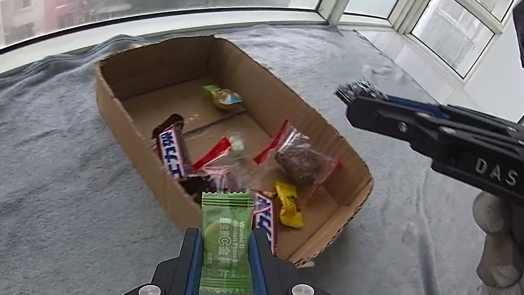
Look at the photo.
is the green candy packet near <227, 214> thinner than 3 centimeters across
Format: JSON
Answer: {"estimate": true}
What's the overall length of the green candy packet near <227, 214> in cm? Format: JSON
Answer: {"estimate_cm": 4.3}
Depth of the cardboard box near <151, 82> from the viewer in cm? Format: JSON
Answer: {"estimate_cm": 32.4}
